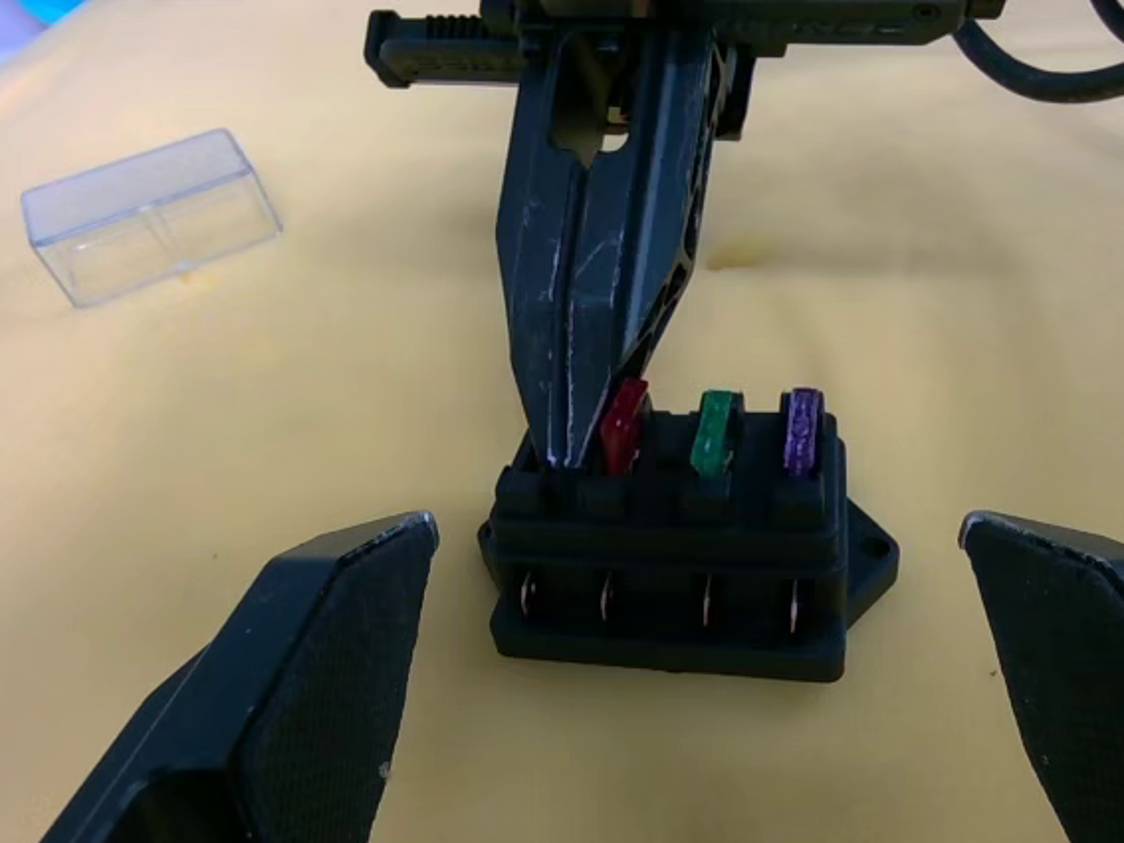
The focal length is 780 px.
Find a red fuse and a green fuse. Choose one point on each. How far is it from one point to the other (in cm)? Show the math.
Red fuse: pixel (625, 421), depth ≈ 12.9 cm
Green fuse: pixel (716, 429), depth ≈ 12.9 cm
Gap across the image ≈ 1.5 cm
Depth gap = 12.9 - 12.9 = 0.0 cm
Distance = √(gap across the image² + depth gap²) = √(1.5² + 0.0²) = 1.5 cm
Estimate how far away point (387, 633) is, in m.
0.085
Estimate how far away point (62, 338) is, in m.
0.217
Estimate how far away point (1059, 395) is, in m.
0.176
